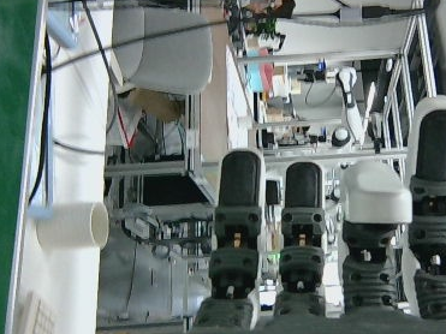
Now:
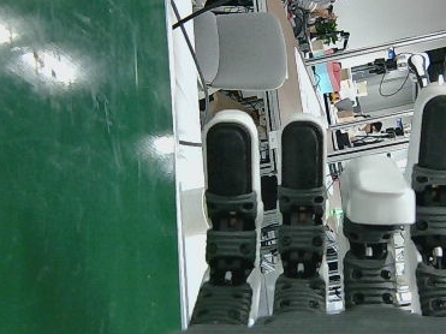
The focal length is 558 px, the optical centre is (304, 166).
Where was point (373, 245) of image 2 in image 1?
moved
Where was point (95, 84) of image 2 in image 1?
out of view
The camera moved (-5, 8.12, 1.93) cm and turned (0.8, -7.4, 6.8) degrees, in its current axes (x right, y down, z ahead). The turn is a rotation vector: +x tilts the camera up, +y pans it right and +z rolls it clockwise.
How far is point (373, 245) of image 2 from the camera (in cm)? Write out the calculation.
In image 1: it moved, so can't triangulate
Depth by eye ≈ 19.9 cm
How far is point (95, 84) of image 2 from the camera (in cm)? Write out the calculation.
In image 1: out of view, so can't triangulate
Depth by eye ≈ 26.9 cm
